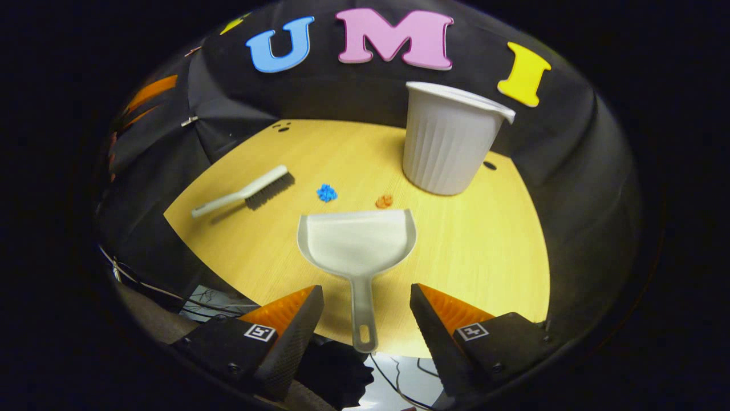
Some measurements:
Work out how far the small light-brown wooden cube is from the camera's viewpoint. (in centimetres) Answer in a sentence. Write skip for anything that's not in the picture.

skip

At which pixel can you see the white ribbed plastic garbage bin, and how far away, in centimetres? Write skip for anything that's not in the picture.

447,142, 28.8 centimetres

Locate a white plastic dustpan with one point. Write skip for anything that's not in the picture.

356,245

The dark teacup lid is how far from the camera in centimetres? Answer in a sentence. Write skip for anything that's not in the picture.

skip

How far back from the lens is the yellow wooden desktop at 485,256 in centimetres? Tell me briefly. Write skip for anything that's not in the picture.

Around 30.0 centimetres.

